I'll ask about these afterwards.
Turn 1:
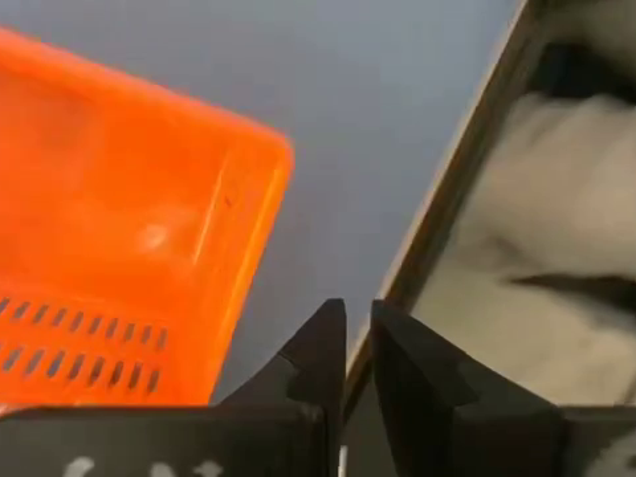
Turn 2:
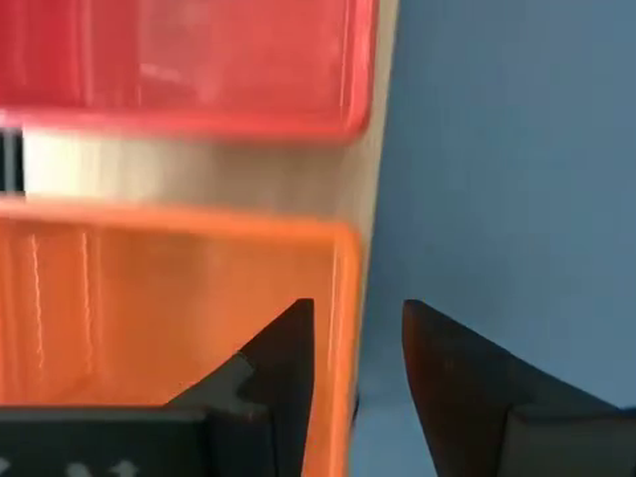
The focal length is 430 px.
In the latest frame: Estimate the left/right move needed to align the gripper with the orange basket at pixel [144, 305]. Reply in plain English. 11.4 cm left to line up with the orange basket at pixel [144, 305].
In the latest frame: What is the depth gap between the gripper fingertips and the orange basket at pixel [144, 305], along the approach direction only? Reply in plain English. The orange basket at pixel [144, 305] is 12.7 cm ahead.
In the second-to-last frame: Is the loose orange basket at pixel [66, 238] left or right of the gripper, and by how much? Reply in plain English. Looks like 12.7 cm left.
